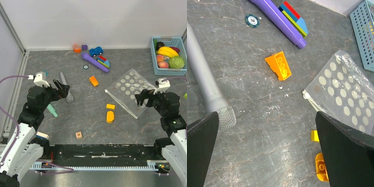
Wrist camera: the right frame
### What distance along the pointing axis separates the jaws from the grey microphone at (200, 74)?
~14.0 cm

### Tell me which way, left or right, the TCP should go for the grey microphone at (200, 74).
Left

